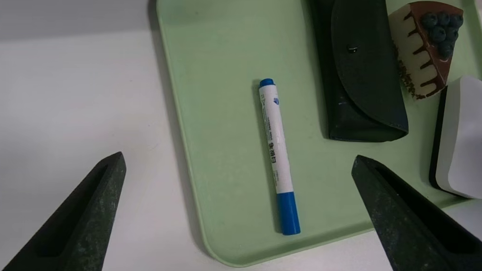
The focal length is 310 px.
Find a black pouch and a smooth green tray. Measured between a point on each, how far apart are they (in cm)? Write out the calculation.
Black pouch: pixel (357, 53), depth ≈ 28.7 cm
Smooth green tray: pixel (239, 42), depth ≈ 29.7 cm
Difference across the image ≈ 11.2 cm
Depth difference = 29.7 − 28.7 = 1.0 cm
Distance = √(difference across the image² + depth difference²) = √(11.2² + 1.0²) = 11.2 cm
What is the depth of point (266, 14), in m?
0.308
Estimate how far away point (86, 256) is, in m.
0.086
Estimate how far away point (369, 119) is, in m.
0.287
